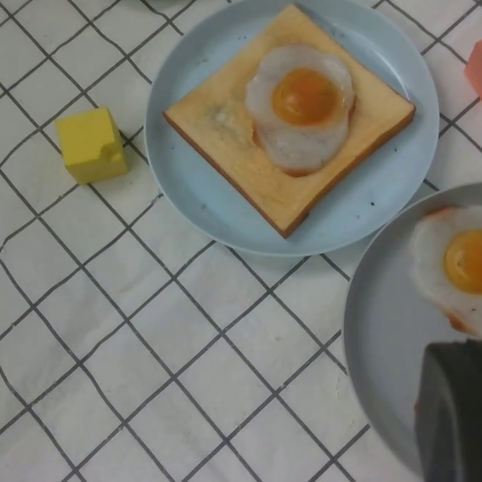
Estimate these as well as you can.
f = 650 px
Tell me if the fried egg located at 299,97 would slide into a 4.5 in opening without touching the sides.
yes

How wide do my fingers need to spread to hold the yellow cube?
1.5 in

